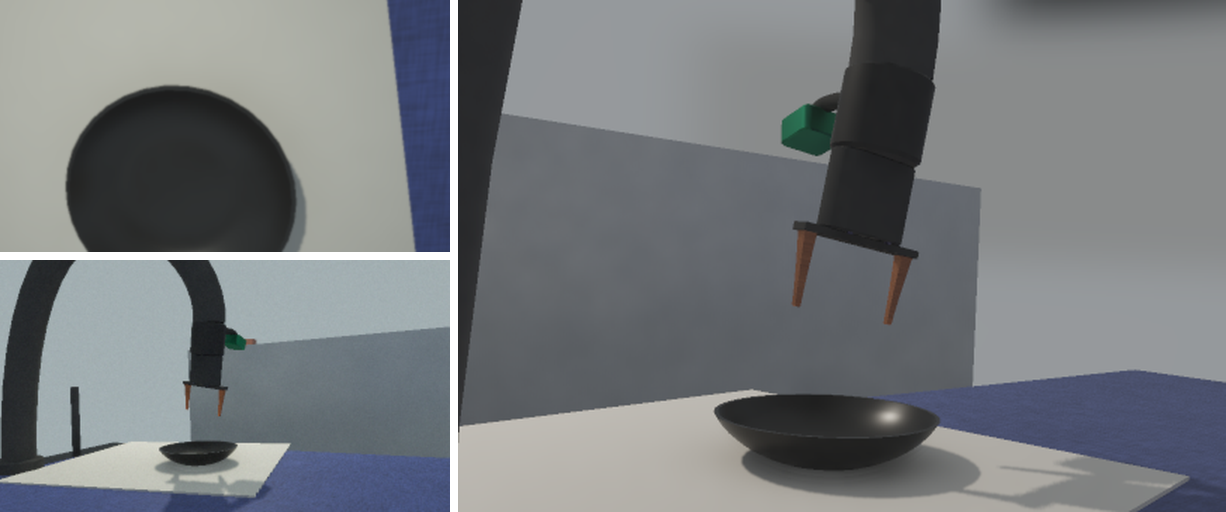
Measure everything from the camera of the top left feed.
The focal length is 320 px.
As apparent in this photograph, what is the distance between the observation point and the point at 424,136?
0.788 ft

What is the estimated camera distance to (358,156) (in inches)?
9.44

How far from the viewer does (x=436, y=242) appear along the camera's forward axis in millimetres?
253

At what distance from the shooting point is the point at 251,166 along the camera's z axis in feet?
0.760

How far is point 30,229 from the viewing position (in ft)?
0.835

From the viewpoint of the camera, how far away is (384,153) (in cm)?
23.9

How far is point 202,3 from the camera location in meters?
0.224

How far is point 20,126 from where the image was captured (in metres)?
0.239
